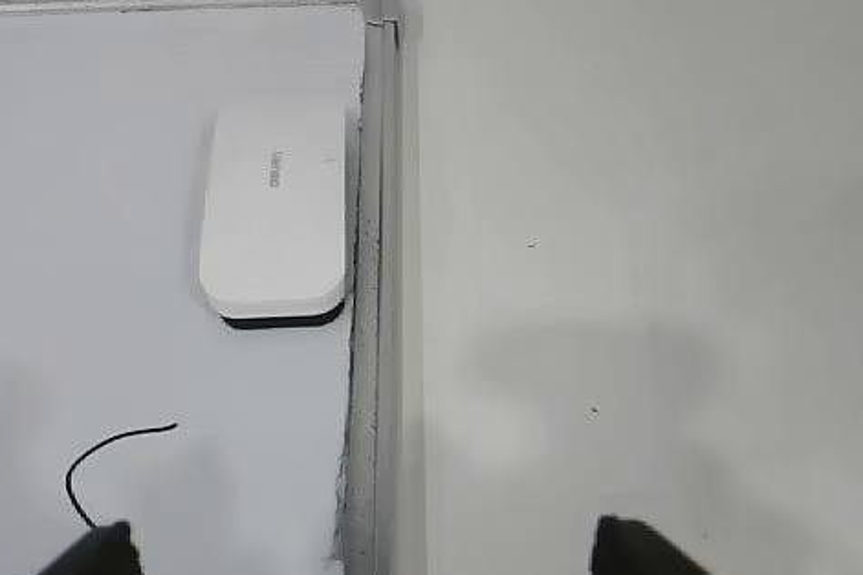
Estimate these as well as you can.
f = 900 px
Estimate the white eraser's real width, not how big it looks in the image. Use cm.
About 6.1 cm.

